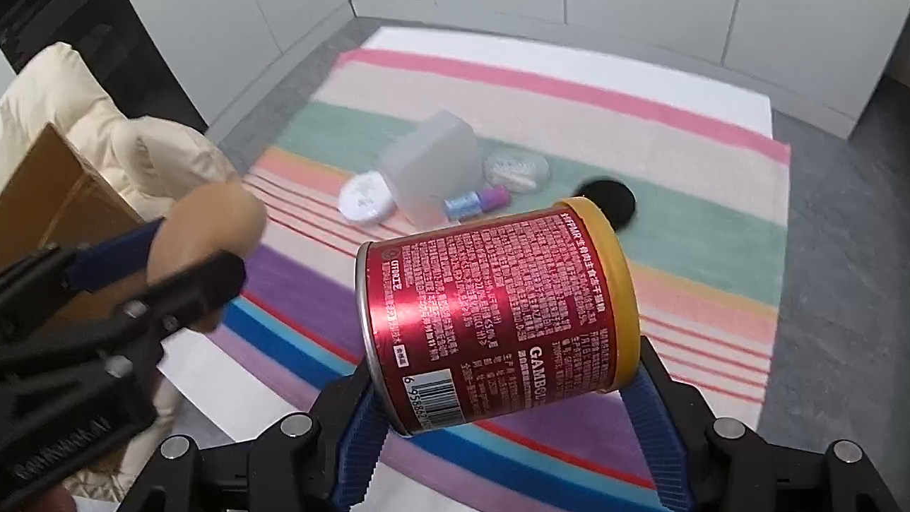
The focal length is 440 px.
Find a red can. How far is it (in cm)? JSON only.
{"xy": [504, 314], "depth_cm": 9.2}
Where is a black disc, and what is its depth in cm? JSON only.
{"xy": [610, 196], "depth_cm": 36.8}
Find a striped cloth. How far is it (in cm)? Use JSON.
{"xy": [562, 470], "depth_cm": 26.1}
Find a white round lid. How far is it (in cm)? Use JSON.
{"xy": [366, 200], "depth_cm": 38.1}
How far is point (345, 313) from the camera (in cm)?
34.0
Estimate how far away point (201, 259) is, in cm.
13.1
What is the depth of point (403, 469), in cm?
26.9
